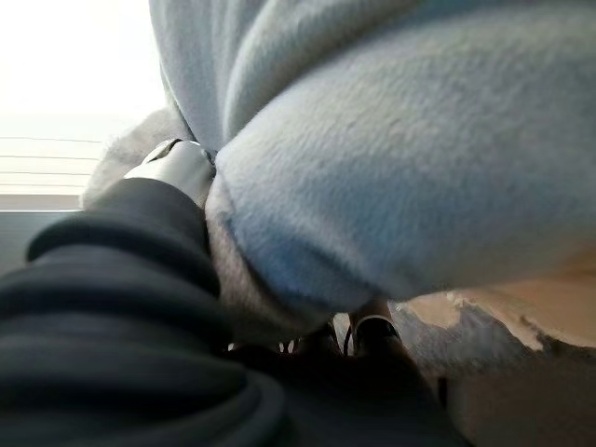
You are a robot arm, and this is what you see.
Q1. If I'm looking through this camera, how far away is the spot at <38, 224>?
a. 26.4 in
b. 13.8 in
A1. a.

